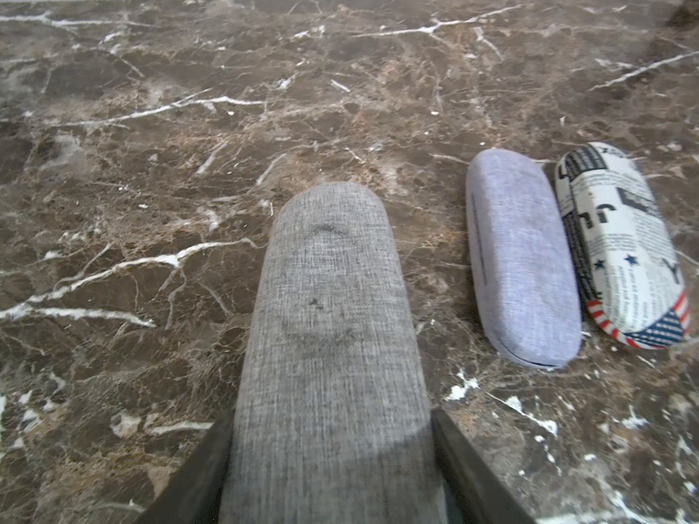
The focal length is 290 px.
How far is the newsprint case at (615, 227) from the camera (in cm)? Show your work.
True size: about 15.6 cm
Opposite edges: (593, 142), (648, 349)
Apparent size = sqrt((648 - 593)^2 + (349 - 142)^2) = 214 px
Depth = focal length * true size / apparent size = 290 * 15.6 / 214 = 21.1 cm
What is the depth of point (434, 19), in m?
0.39
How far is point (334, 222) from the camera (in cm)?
12.7
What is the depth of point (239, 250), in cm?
22.6
